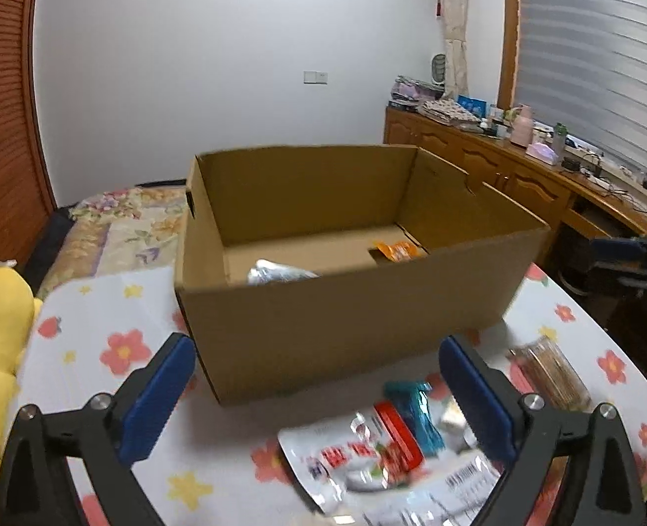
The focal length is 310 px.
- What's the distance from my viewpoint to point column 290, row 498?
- 155 millimetres
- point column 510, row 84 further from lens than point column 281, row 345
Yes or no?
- Yes
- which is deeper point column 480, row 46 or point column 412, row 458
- Point column 480, row 46
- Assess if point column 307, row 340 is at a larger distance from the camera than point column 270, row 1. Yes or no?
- No
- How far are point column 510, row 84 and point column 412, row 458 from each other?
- 2152 millimetres
